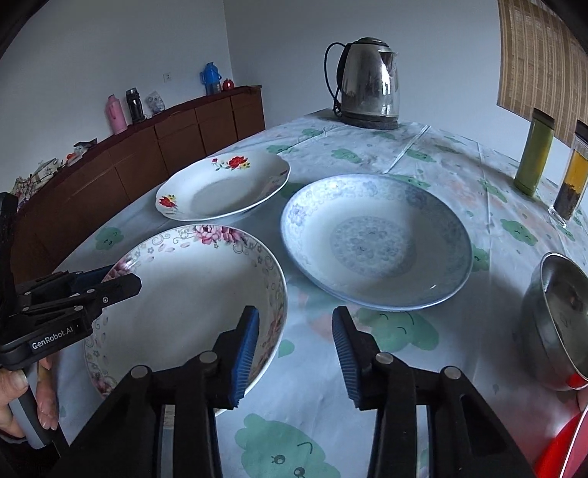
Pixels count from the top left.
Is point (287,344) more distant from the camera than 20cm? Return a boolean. false
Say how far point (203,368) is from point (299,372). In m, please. 0.087m
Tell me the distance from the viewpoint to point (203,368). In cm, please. 6.6cm
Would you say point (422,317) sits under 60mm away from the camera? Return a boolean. false
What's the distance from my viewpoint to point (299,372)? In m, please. 0.134m
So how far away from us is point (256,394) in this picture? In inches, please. 4.8in
